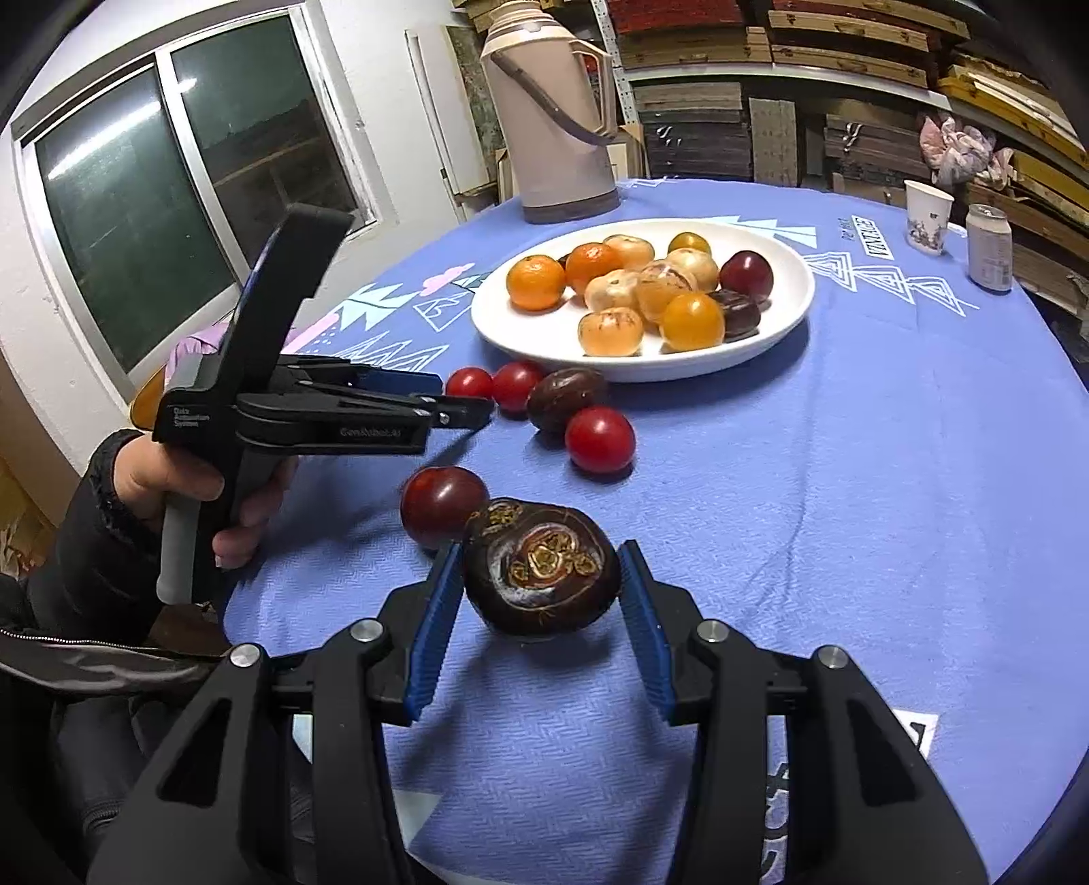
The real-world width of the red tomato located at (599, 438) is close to 3.2 cm.
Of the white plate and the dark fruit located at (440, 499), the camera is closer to the dark fruit.
